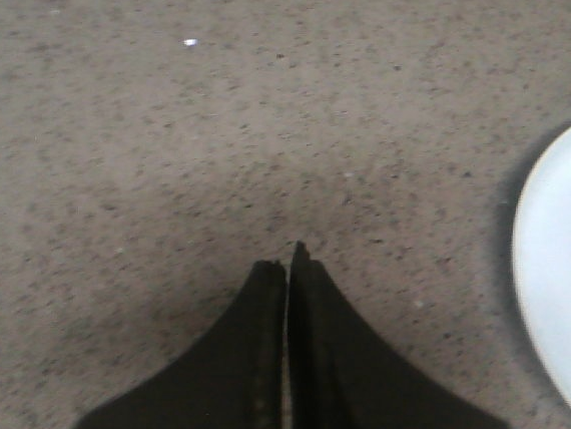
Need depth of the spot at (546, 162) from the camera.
22.8cm
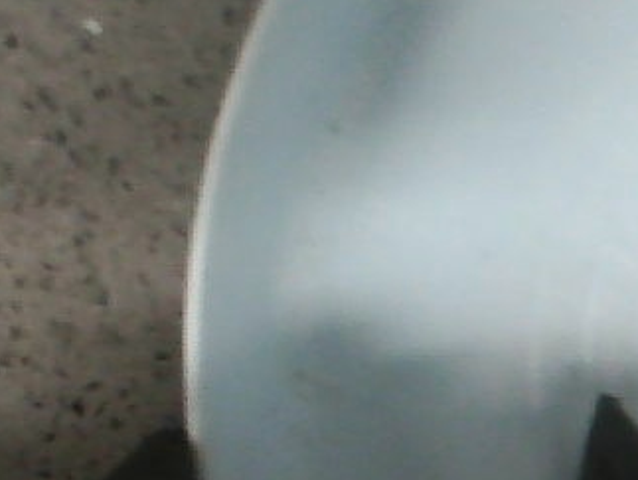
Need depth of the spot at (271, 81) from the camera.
12.3cm
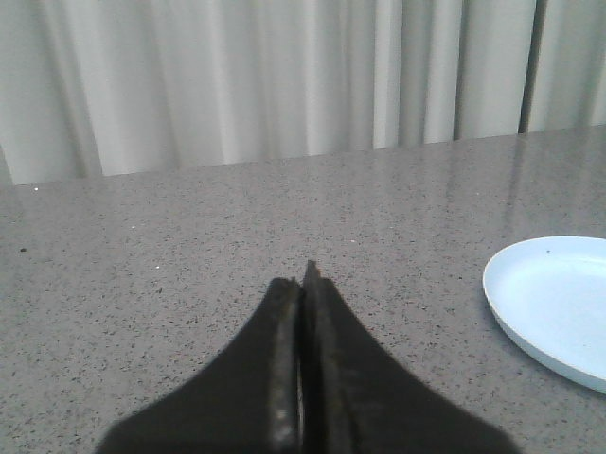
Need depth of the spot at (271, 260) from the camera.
45.9cm
